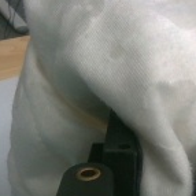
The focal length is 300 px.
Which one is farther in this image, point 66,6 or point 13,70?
point 13,70

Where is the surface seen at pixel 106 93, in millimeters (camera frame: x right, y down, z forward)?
(2, -1, 83)

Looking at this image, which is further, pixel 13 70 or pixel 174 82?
pixel 13 70

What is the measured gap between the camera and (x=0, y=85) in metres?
0.363

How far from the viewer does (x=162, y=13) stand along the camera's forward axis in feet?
0.285

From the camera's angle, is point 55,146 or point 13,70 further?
point 13,70

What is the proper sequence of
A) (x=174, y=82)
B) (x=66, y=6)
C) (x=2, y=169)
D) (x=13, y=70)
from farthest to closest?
(x=13, y=70)
(x=2, y=169)
(x=66, y=6)
(x=174, y=82)

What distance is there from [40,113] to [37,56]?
2.1 centimetres

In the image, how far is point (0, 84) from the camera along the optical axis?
364 millimetres

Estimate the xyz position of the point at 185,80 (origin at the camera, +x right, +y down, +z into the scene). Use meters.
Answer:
(0.024, -0.005, 0.078)

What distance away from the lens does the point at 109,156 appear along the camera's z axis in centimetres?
7.6

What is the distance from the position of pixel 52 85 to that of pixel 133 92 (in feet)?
0.111

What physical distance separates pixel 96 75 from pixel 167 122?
0.023 m

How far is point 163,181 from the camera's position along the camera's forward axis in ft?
0.254

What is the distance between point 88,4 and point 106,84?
0.028 m

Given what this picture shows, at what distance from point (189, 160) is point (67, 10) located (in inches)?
2.36

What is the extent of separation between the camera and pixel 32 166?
115 millimetres

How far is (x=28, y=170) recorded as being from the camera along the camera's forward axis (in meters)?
0.117

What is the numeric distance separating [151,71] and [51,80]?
0.126ft

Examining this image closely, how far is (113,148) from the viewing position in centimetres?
7.7

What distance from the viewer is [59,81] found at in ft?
0.322

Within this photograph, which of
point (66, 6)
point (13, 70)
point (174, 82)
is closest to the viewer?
point (174, 82)

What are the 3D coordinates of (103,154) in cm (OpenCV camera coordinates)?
(0.2, 1.5, 7.6)
